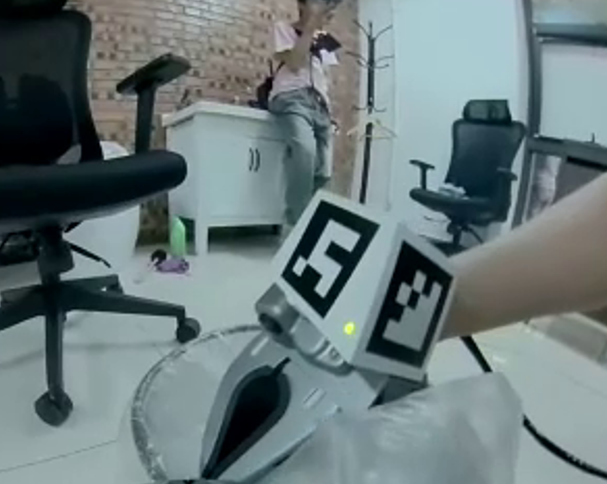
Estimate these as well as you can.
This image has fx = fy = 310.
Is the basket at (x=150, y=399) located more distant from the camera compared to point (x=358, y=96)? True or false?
False.
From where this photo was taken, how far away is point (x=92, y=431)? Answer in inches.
Depth: 14.9 in.
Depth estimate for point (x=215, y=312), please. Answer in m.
0.949 m, roughly.
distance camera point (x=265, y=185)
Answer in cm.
I'd say 187.0 cm.
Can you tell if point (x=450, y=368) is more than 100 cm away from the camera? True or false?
False.
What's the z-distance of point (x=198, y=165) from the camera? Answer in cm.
Roughly 160.7 cm from the viewpoint.
